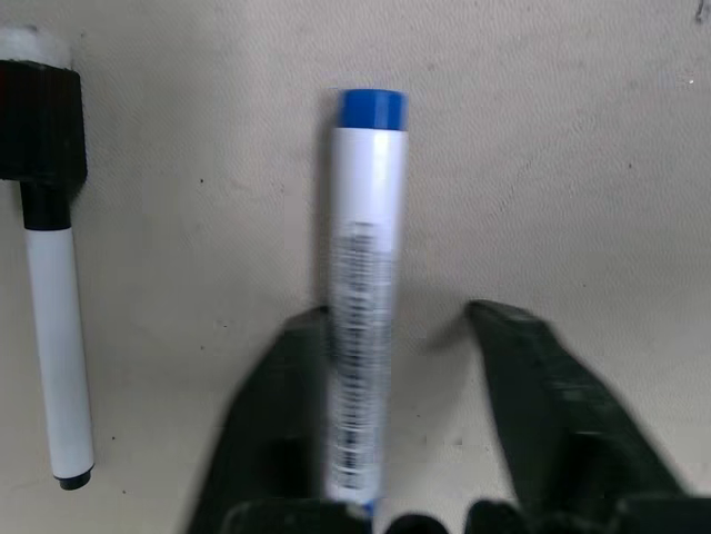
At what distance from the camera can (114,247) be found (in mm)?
107

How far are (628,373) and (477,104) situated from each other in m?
0.083

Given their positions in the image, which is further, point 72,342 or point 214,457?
point 72,342

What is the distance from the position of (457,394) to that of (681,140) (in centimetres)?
8.1

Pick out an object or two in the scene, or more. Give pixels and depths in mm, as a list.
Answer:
- blue-capped marker (364, 289): 97 mm
- black-capped marker (54, 323): 110 mm

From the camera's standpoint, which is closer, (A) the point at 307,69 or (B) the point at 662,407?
(A) the point at 307,69

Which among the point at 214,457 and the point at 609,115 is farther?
the point at 609,115

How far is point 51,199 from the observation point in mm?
98

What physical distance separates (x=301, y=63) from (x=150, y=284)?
64 millimetres

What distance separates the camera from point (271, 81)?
0.095 m

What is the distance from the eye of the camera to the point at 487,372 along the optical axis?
0.100 meters

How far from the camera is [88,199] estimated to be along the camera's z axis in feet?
0.340

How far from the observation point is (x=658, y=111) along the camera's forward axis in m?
0.097

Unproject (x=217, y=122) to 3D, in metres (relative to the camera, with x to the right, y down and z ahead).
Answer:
(-0.031, -0.034, 0.097)

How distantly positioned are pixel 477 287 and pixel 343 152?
47mm

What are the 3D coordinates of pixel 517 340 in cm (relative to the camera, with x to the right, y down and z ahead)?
(3.2, 1.4, 8.7)

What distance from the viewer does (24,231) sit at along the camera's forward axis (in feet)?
0.346

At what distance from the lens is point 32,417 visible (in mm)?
123
